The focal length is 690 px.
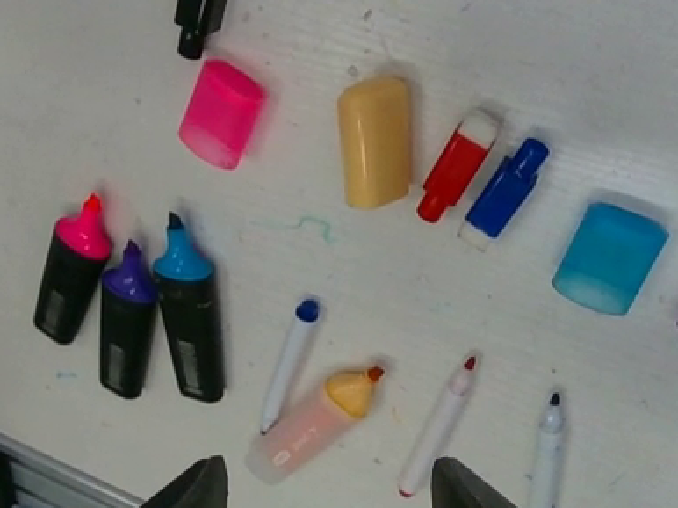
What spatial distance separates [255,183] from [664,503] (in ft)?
0.681

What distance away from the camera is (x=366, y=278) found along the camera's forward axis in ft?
0.897

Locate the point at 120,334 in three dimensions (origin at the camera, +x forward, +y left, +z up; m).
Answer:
(0.322, 0.103, -0.038)

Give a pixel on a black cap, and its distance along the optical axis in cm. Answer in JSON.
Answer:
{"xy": [199, 6], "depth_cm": 23.3}

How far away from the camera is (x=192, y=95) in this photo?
25.0 centimetres

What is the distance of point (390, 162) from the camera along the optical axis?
0.754 feet

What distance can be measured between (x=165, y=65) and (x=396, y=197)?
0.331 ft

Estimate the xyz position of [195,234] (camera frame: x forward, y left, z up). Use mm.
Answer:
(295, 61, 8)

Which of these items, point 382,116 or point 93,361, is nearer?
point 382,116

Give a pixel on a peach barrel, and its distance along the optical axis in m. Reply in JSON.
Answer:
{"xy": [304, 431], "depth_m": 0.309}

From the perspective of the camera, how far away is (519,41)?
0.698 ft

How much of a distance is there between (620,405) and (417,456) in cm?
9.2

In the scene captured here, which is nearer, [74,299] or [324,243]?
[324,243]

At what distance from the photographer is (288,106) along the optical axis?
0.824 feet

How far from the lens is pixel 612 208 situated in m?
0.222

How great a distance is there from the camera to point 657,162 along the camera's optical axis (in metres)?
0.213

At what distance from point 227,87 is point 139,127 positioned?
5.7 centimetres

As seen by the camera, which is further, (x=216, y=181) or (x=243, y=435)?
(x=243, y=435)

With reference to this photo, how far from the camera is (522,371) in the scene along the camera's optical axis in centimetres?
26.7
